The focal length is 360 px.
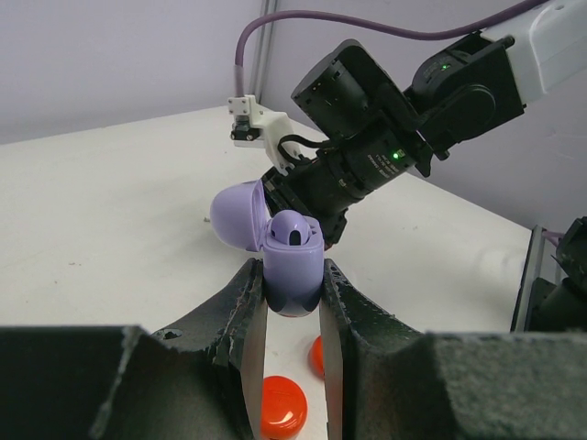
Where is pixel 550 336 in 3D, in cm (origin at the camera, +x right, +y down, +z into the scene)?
(2.4, 1.1, 3.3)

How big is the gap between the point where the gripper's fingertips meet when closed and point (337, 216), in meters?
0.23

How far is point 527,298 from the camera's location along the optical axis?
0.49 meters

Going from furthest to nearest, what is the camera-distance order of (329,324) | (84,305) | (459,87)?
(84,305) > (459,87) > (329,324)

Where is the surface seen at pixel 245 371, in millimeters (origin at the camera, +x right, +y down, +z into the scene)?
(-11, 34, 82)

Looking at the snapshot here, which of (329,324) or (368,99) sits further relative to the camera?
(368,99)

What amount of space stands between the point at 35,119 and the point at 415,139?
0.58 meters

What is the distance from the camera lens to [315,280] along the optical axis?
0.12 meters

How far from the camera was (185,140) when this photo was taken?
66.4 cm

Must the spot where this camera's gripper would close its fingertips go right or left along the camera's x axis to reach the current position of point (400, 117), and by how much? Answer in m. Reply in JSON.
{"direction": "right", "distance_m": 0.084}

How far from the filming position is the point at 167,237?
43.6cm

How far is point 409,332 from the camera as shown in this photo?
0.245 ft

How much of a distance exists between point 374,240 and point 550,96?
416mm

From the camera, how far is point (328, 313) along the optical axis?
102 mm

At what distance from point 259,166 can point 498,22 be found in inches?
16.77

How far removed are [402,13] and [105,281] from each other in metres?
0.71

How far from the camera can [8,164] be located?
48.7cm

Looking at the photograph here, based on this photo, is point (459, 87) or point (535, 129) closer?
point (459, 87)

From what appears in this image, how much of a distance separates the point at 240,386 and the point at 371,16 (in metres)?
0.82

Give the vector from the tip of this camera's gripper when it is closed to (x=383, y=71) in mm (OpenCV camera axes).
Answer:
(70, -136, 128)

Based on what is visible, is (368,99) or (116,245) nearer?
(368,99)

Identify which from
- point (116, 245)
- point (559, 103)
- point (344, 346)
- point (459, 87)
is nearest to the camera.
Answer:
point (344, 346)

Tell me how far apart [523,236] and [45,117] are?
839 mm

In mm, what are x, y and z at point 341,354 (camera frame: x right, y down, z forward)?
(9, 26, 71)

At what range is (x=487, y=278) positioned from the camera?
1.678 feet

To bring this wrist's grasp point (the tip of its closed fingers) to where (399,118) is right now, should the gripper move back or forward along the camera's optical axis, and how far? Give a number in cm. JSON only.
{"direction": "forward", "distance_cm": 13.3}

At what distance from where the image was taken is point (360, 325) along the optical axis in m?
0.08
